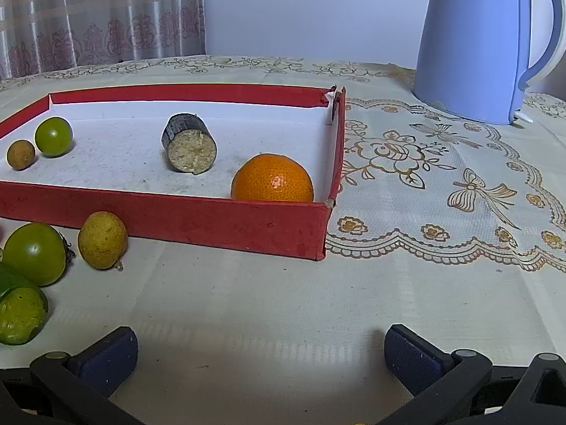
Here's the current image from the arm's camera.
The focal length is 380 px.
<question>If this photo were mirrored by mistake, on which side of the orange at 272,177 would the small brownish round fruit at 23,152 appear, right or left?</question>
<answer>Right.</answer>
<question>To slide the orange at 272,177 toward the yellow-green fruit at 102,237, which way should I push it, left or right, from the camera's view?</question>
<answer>Left.</answer>
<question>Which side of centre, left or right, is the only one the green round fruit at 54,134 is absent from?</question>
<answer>Right.</answer>
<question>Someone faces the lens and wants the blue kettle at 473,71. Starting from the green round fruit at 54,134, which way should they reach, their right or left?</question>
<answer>Left.</answer>
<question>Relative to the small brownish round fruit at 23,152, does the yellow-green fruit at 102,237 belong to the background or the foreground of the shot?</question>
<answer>The foreground.</answer>
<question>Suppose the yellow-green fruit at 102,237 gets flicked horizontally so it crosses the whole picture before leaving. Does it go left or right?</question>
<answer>Right.</answer>
